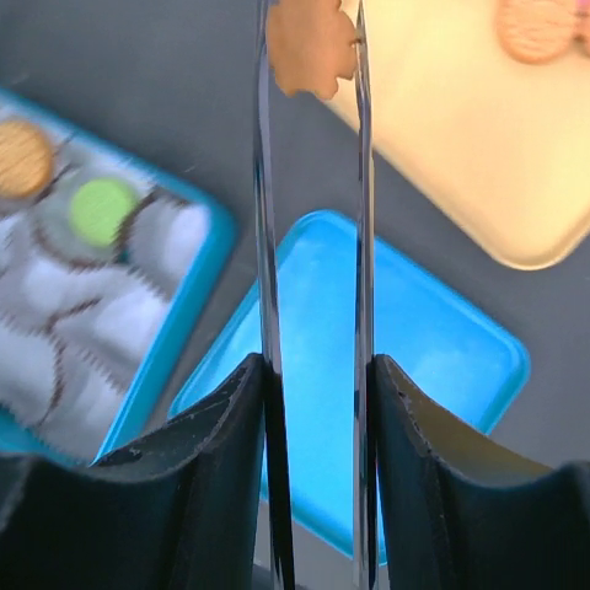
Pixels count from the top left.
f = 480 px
**If this shot were displayed unmirrored, unlike a selfie preview, is the orange cookie at (537, 30) on the right or left of the green round cookie at (103, 202)?
a. left
b. right**
b

**If pixels are streamed from the bottom row upward, does the green round cookie at (103, 202) arrive before the orange cookie at (537, 30)?
a. yes
b. no**
a

**Suppose a bug flipped the camera feed horizontally. Would the orange cookie at (537, 30) then show up to the right or left of the green round cookie at (103, 202)?
a. left
b. right**
a

**Reading the image from its top edge downward, does the orange cookie at (537, 30) come after the green round cookie at (103, 202)?
a. yes
b. no**
b

